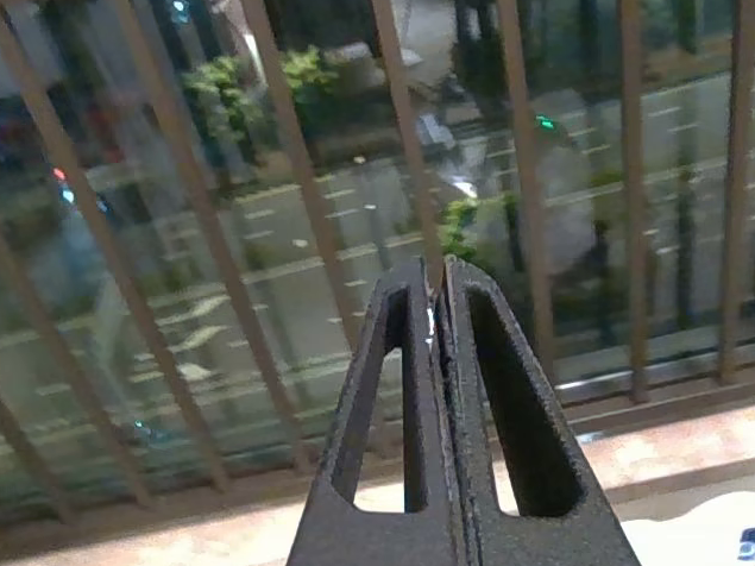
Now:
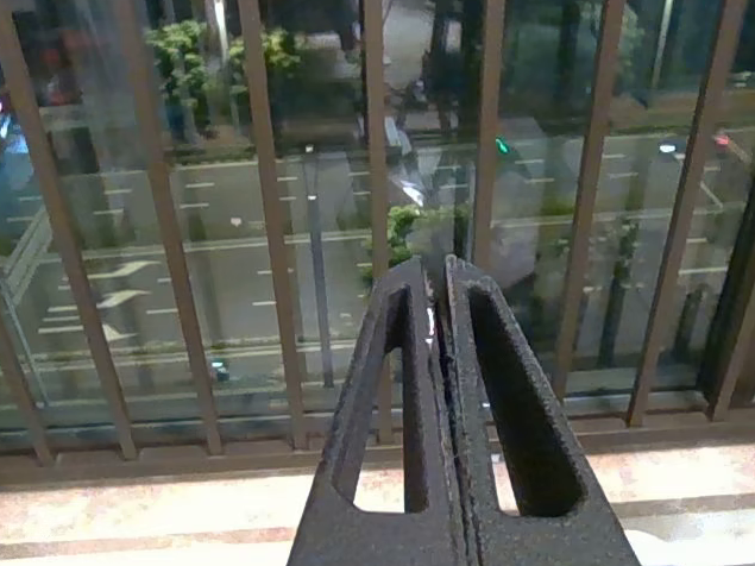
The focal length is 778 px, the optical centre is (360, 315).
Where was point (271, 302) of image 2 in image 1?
[338, 319]
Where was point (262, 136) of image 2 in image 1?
[297, 159]
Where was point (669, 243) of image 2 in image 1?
[729, 191]
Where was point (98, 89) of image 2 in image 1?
[135, 143]
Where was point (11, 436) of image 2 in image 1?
[112, 486]
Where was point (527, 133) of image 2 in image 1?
[570, 105]
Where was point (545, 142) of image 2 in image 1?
[588, 110]
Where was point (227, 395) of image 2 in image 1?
[311, 415]
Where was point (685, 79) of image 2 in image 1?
[716, 21]
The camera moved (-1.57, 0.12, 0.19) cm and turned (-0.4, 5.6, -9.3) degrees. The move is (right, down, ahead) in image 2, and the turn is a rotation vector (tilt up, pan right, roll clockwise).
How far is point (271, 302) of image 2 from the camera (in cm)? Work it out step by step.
Same point in image 1: (338, 319)
Lens distortion: small
Without the rotation = (338, 319) rotated by (0.4, -5.6, 9.3) degrees = (262, 304)
Disparity in x = 262 − 271 = -9 px, too small to triangulate
Depth by eye ≈ 107.0 cm
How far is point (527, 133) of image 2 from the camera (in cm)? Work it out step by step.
Same point in image 1: (570, 105)
Lens distortion: small
Without the rotation = (570, 105) rotated by (0.4, -5.6, 9.3) degrees = (522, 134)
Disparity in x = 522 − 527 = -5 px, too small to triangulate
Depth by eye ≈ 93.4 cm
